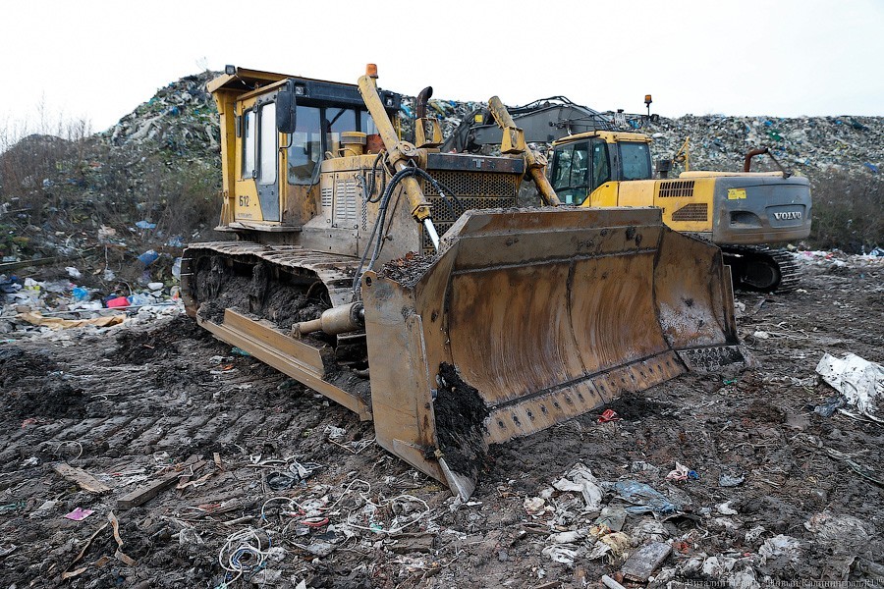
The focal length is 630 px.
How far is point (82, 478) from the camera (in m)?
3.799
